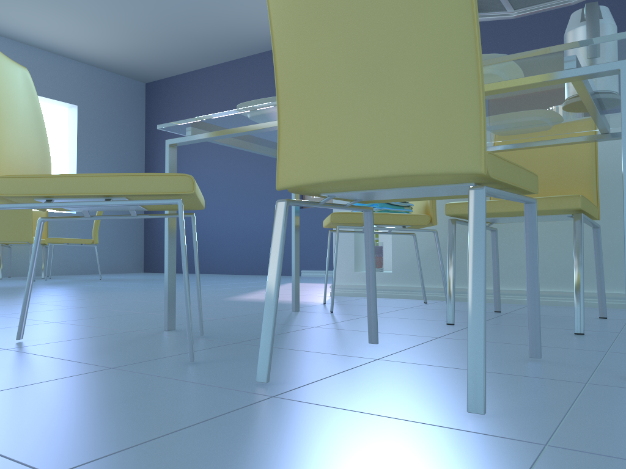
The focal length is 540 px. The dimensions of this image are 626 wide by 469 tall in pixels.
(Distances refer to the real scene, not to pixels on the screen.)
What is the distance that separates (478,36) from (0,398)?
2.91 ft

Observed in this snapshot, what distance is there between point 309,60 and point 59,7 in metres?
5.03

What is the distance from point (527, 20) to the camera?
4518 mm

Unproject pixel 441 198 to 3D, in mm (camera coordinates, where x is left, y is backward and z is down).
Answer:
(-275, -1159, -78)

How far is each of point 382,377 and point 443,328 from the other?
0.68 meters

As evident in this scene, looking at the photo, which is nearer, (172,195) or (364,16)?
(364,16)

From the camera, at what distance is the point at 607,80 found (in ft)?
3.70

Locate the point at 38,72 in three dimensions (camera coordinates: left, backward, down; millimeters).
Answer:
(3014, -5946, -1773)

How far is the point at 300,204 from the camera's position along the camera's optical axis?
0.98m

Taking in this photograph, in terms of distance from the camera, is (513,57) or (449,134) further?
(513,57)

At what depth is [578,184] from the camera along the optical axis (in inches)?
71.5

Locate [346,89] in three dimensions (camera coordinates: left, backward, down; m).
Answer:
(-0.05, -0.86, -0.23)

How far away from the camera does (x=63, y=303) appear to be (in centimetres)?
249

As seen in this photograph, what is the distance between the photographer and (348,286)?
9.33ft

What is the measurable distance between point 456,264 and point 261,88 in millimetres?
4142

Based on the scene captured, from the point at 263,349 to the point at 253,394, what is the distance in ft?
0.28

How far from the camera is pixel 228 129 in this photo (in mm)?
1444

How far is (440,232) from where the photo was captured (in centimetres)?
259

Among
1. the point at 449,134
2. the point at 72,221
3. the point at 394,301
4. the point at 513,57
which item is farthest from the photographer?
the point at 72,221

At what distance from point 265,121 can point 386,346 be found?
67cm

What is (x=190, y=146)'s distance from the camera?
21.9 ft

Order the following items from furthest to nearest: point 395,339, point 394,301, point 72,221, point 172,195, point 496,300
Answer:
1. point 72,221
2. point 394,301
3. point 496,300
4. point 395,339
5. point 172,195

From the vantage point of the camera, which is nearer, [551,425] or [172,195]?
[551,425]
